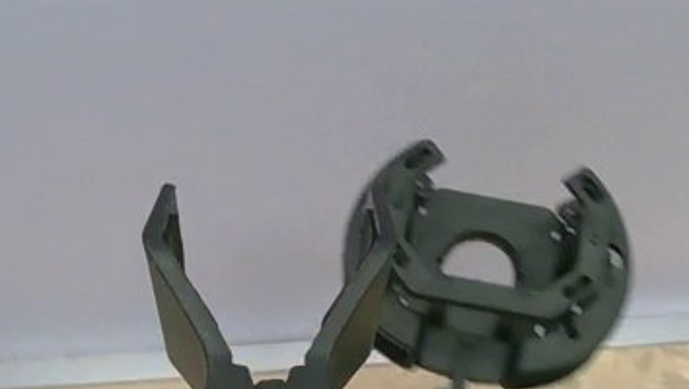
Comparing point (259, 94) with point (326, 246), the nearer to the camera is point (259, 94).
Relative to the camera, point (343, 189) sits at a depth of four hundred fifty-four millimetres.
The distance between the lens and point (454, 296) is two hundred eighty-seven millimetres.
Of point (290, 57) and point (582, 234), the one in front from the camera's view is point (582, 234).
